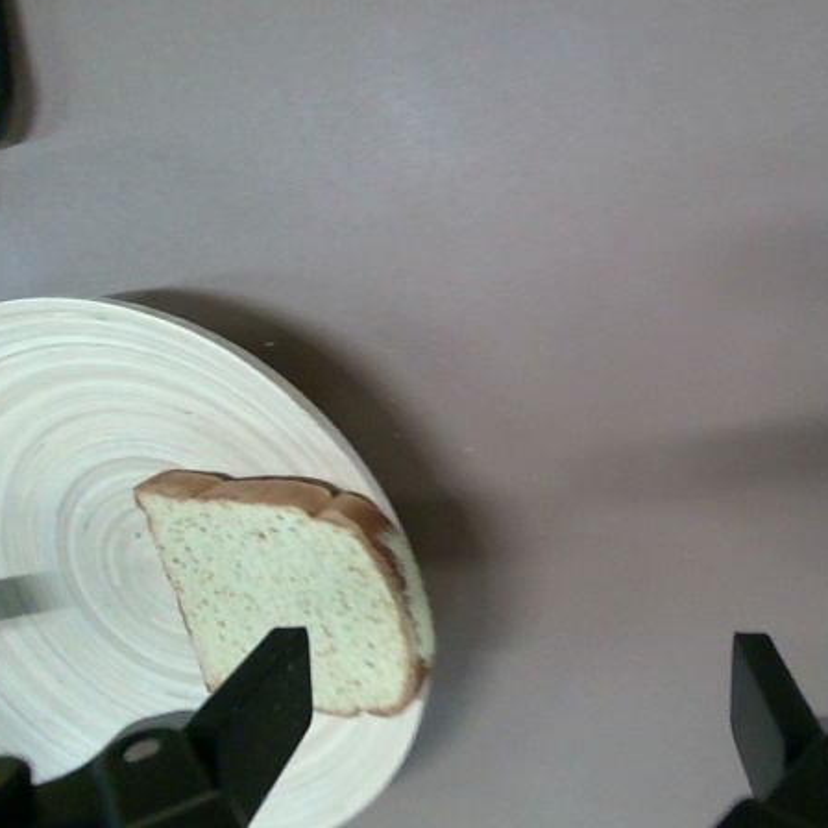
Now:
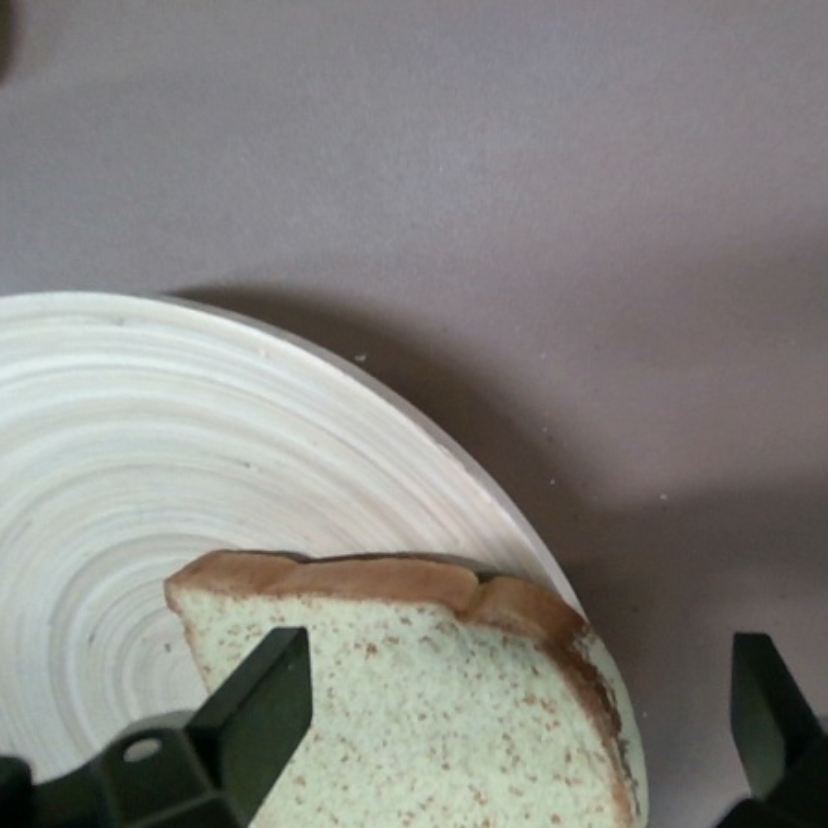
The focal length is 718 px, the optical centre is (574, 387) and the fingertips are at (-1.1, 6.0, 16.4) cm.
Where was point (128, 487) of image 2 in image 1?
[110, 423]
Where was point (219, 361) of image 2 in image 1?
[168, 347]
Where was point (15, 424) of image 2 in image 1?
[34, 377]
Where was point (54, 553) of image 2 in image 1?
[60, 466]
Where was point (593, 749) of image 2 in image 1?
[387, 600]
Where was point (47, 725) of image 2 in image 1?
[54, 584]
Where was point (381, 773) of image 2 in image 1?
[270, 617]
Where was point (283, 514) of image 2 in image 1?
[212, 447]
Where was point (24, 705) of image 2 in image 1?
[39, 568]
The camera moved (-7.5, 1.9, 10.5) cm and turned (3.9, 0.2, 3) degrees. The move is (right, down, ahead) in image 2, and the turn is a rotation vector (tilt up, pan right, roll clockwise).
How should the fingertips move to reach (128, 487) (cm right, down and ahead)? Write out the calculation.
In image 1: (110, 423)
Lens distortion: small
Without the rotation = (110, 423) rotated by (-3.9, -0.2, -3) degrees = (107, 497)
Parallax in x = 107 - 128 = -21 px
Pixels from centre = 107 - 574 = -467 px
Depth = (focal length * move right - pixels from centre * move ahead) / parallax = (718 * (-7.5) - (-467) * 10.5) / (-21) = (-5385 - (-4903.5)) / (-21) = -481.5 / (-21) = 22.9 cm
Right of the camera ≈ -14.4 cm
Down from the camera ≈ 3.2 cm
Offset = (right, down, depth) - fingertips = (-14.4, 3.2, 22.9) - (-1.1, 6.0, 16.4) = (-13.3, -2.8, 6.5) cm
Is that point where the fingertips would close? no
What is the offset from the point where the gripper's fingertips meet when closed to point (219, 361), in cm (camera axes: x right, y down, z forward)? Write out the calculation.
In image 1: (168, 347)
Lens distortion: small
Without the rotation = (168, 347) rotated by (-3.9, -0.2, -3) degrees = (165, 417)
Parallax in y = 417 - 361 = 56 px
Pixels from centre = 417 - 387 = 30 px
Depth = (focal length * move down - pixels from centre * move ahead) / parallax = (718 * 1.9 - 30 * 10.5) / 56 = (1364.2 - 315) / 56 = 1049.2 / 56 = 18.7 cm
Right of the camera = (x - centre x) * depth / focal length = (219 - 574) * 18.7 / 718 = -9.2 cm
Down from the camera = (y - centre y) * depth / focal length = (361 - 387) * 18.7 / 718 = -0.7 cm
Offset = (right, down, depth) - fingertips = (-9.2, -0.7, 18.7) - (-1.1, 6.0, 16.4) = (-8.1, -6.7, 2.3) cm
Is that point where the fingertips would close? no
